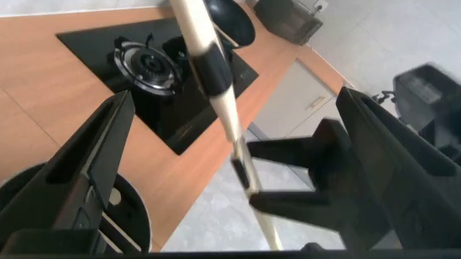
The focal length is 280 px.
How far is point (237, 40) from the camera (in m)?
1.035
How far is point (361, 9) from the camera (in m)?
1.832
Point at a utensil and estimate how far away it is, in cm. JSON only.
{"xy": [206, 59], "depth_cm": 13.9}
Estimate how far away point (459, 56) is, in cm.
170.9
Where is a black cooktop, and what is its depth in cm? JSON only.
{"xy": [177, 114], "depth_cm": 70.4}
